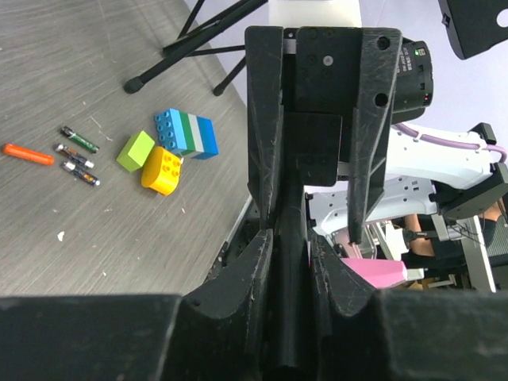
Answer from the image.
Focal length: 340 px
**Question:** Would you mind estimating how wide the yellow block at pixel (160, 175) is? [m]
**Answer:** Roughly 0.049 m.

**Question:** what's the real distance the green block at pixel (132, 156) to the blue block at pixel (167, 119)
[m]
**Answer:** Roughly 0.100 m.

